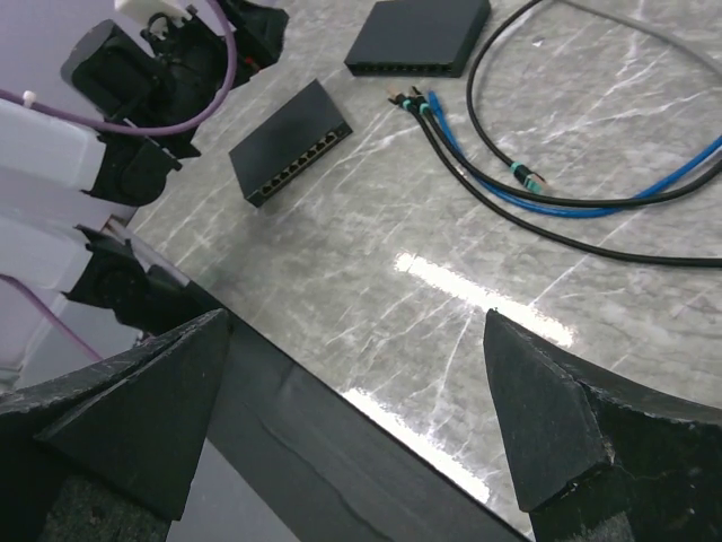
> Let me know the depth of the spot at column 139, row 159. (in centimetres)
Roughly 42.0cm.
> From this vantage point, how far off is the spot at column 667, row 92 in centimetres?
Roughly 37.9cm.
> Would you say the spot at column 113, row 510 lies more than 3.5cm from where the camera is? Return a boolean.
True
